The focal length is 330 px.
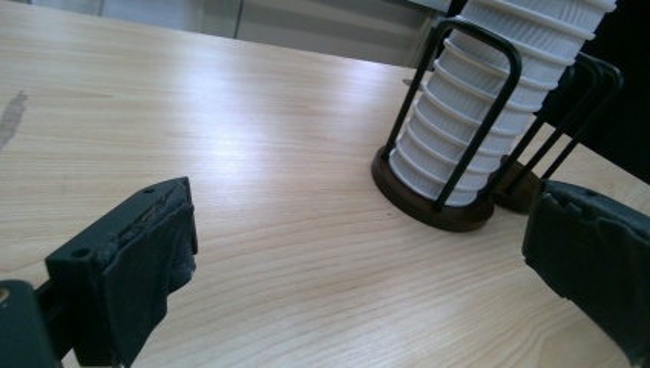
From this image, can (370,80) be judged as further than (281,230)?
Yes

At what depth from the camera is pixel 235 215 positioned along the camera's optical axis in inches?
7.84

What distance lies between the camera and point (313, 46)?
166.8 cm

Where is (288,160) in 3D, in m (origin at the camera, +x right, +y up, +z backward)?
(-0.028, 0.019, -0.262)

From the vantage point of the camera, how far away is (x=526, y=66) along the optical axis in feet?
0.633

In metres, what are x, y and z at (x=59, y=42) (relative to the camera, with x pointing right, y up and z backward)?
(-0.246, 0.131, -0.305)

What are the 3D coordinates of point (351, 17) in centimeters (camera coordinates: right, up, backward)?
(13.4, 83.5, -165.9)

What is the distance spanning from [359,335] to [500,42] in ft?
0.573

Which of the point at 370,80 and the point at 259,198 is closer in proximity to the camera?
the point at 259,198

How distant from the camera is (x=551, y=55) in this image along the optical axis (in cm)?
18.8

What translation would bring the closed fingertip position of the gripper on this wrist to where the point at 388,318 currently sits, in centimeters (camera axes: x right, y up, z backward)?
(2.3, -6.8, -6.3)

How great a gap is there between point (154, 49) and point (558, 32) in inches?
14.18

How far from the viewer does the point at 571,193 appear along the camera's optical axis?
2.97 inches

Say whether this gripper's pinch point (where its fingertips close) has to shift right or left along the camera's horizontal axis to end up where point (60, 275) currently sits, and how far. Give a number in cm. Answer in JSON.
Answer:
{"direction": "left", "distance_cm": 5.2}

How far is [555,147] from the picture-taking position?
1.658ft

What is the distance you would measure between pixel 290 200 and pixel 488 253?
5.91 inches

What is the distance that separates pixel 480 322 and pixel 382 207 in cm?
9.8

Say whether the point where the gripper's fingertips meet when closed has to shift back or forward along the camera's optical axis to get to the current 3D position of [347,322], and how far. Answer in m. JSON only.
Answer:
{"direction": "forward", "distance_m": 0.053}

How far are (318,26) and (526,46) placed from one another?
1590mm

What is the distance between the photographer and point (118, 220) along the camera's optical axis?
0.210 ft

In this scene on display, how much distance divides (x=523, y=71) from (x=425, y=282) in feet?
0.454

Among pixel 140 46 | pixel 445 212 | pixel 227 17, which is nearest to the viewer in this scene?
pixel 445 212

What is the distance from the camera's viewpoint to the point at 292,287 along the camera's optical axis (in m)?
0.171

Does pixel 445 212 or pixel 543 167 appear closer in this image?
pixel 445 212

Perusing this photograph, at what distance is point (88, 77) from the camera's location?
0.889 feet

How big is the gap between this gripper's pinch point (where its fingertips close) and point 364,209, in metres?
0.132

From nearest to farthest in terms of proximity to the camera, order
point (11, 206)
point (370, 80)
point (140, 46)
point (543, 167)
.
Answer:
point (11, 206) < point (140, 46) < point (543, 167) < point (370, 80)
